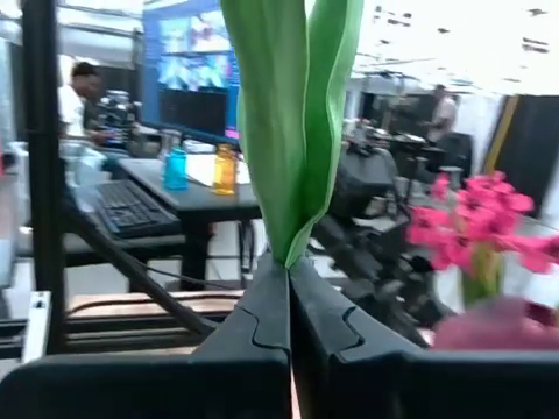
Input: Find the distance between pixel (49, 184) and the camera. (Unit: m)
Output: It's roughly 0.458 m from the lens.
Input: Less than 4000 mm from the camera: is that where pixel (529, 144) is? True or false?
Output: False
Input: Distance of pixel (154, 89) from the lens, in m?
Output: Estimated at 1.232 m.
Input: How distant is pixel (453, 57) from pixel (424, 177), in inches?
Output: It comes to 66.0 in.
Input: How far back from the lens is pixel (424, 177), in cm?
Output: About 514.1 cm from the camera.
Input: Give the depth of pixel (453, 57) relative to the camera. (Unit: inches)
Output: Pixel (453, 57) sits about 206.0 in away.
